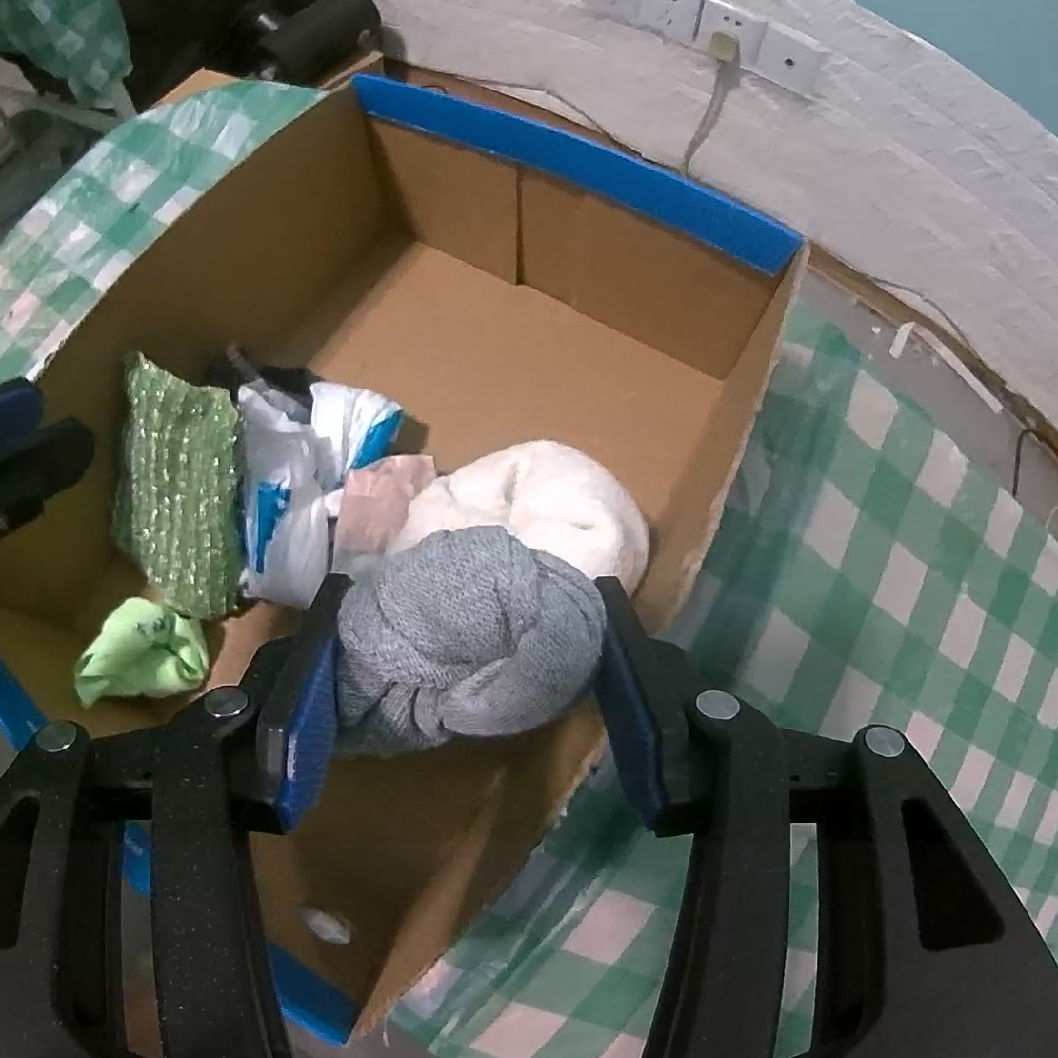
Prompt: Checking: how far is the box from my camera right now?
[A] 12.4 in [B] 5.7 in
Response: [A]

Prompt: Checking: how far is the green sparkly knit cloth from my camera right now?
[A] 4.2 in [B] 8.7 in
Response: [B]

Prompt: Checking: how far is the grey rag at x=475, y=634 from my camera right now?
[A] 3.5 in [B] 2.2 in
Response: [A]

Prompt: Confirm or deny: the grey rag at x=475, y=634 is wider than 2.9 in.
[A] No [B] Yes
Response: [A]

